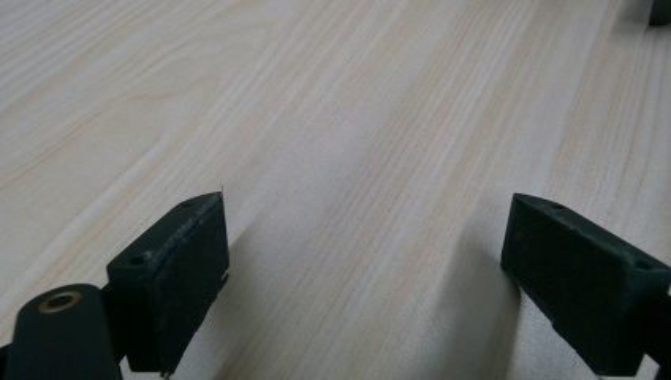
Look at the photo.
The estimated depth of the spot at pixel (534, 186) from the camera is 11 centimeters.
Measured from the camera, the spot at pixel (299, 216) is 11 centimeters away.
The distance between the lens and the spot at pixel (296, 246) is 10 centimeters.
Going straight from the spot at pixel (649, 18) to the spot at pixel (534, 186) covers 11 centimeters.
